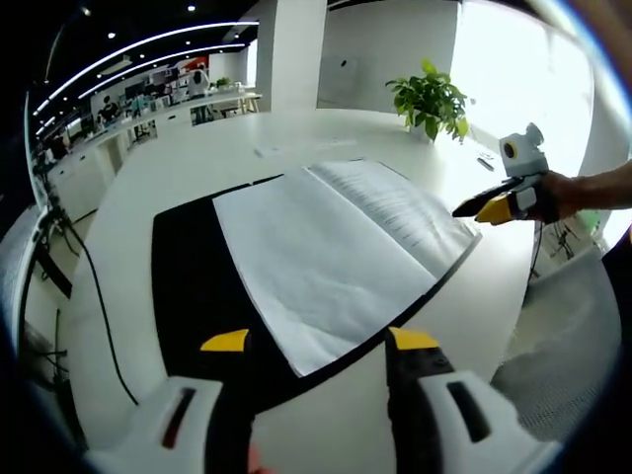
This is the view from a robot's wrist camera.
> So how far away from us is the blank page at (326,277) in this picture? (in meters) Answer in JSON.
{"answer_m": 0.216}
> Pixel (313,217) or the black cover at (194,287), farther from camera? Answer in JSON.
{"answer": "pixel (313,217)"}
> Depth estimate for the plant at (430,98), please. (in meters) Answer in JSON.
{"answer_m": 0.613}
